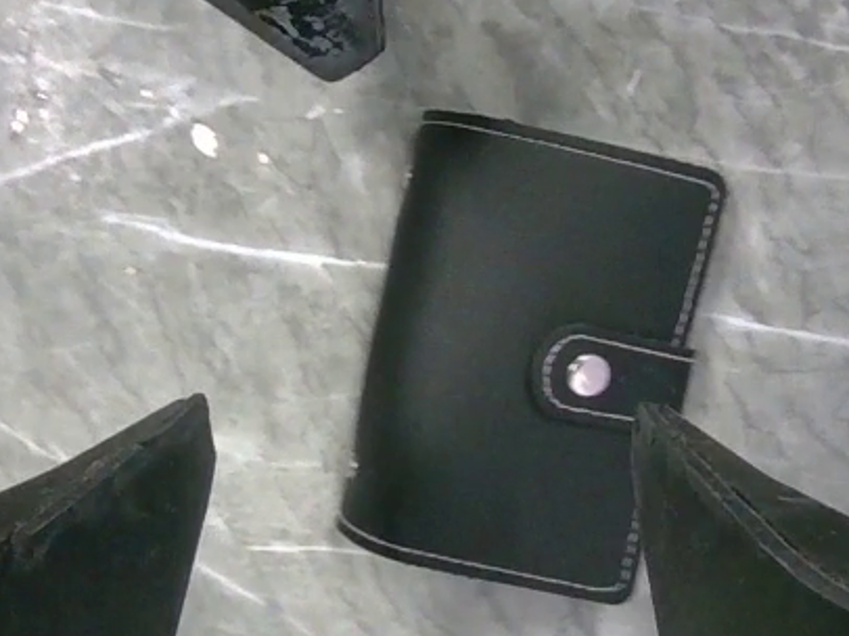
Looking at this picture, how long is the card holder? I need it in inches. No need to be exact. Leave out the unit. 4
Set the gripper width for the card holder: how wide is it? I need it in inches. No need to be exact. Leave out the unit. 3
